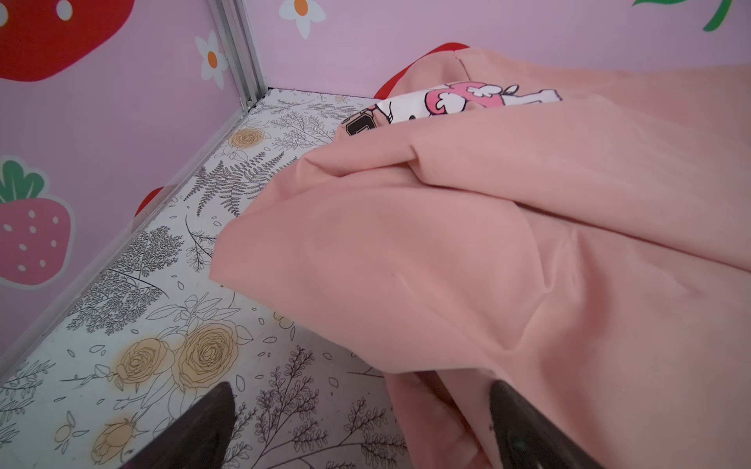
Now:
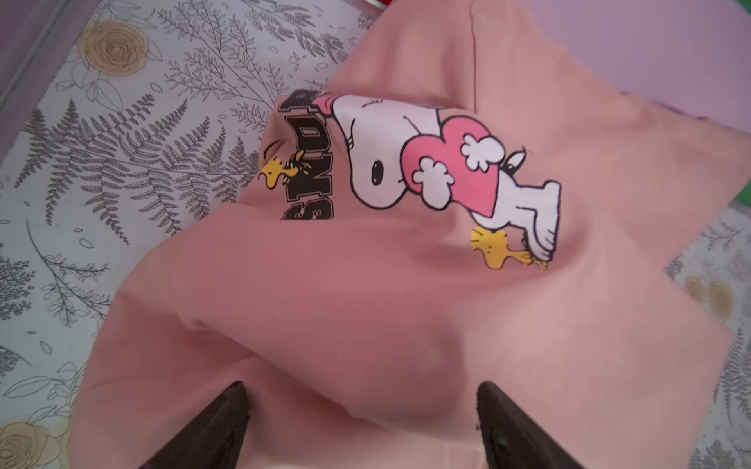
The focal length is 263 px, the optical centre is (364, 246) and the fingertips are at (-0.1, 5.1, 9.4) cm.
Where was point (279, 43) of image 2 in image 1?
[338, 120]
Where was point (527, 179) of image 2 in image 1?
[525, 93]
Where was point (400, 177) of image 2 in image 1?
[427, 113]
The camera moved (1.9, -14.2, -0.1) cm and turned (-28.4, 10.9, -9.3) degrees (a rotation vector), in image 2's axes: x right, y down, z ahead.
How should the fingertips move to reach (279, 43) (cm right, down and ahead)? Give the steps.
Same point in image 1: (338, 120)
Lens distortion: small
Without the rotation = (338, 120) rotated by (28.4, -10.9, 9.3) degrees = (304, -139)
Shift in y = -139 - 43 = -182 px
Pixels from centre = -139 - 246 = -385 px
Depth = (focal length × move down - pixels from centre × move ahead) / shift = (263 × (-14.2) - (-385) × (-0.1)) / (-182) = (-3734.6 - 38.5) / (-182) = -3773.1 / (-182) = 20.7 cm
Right of the camera ≈ -6.7 cm
Down from the camera ≈ -15.0 cm
From the fingertips = (right, down, depth) - fingertips = (-6.7, -15.0, 20.7) - (-0.1, 5.1, 9.4) = (-6.6, -20.1, 11.3) cm
Between the fingers? no
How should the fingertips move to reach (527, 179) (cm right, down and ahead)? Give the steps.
Same point in image 1: (525, 93)
Lens distortion: small
Without the rotation = (525, 93) rotated by (28.4, -10.9, 9.3) degrees = (568, -86)
Shift in y = -86 - 179 = -265 px
Pixels from centre = -86 - 246 = -332 px
Depth = (focal length × move down - pixels from centre × move ahead) / shift = (263 × (-14.2) - (-332) × (-0.1)) / (-265) = (-3734.6 - 33.2) / (-265) = -3767.8 / (-265) = 14.2 cm
Right of the camera ≈ 8.8 cm
Down from the camera ≈ -3.4 cm
From the fingertips = (right, down, depth) - fingertips = (8.8, -3.4, 14.2) - (-0.1, 5.1, 9.4) = (8.9, -8.5, 4.8) cm
Between the fingers? no
